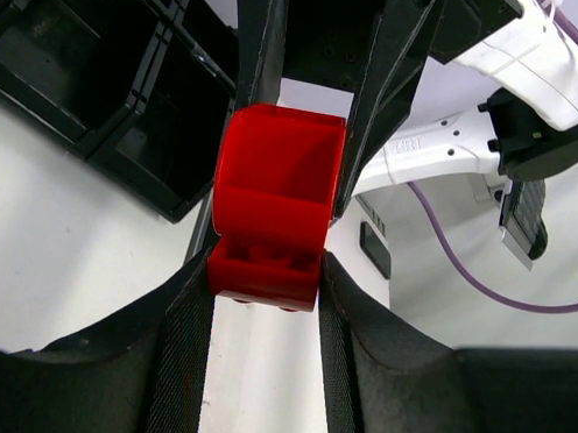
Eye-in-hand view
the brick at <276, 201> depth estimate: 11.8 centimetres
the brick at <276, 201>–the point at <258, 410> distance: 52.3 centimetres
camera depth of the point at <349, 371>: 7.8 centimetres
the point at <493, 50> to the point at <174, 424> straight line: 33.3 centimetres
